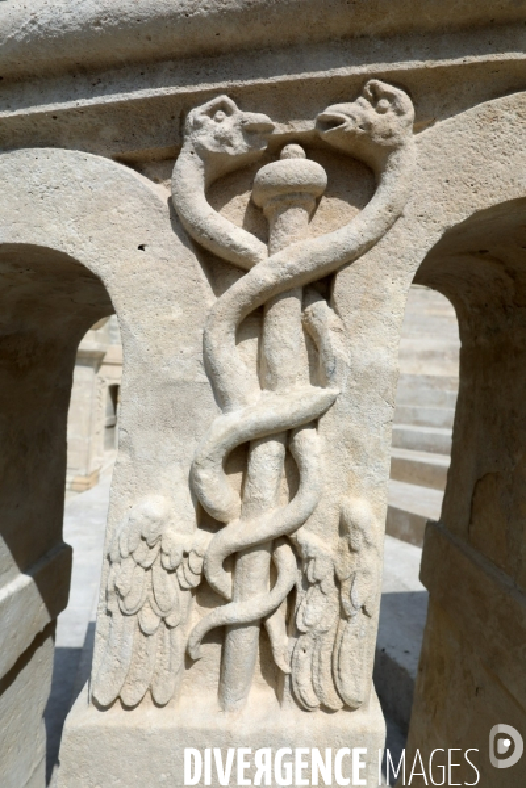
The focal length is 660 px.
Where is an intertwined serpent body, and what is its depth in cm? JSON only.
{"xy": [239, 305], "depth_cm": 64.4}
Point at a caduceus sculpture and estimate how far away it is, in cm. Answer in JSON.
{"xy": [263, 416], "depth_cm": 62.4}
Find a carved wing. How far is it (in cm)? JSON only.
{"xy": [149, 606], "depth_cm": 64.2}
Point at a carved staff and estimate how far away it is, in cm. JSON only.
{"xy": [279, 373], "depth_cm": 64.4}
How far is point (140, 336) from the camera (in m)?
0.656
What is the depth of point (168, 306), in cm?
65.7
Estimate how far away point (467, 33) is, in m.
0.641
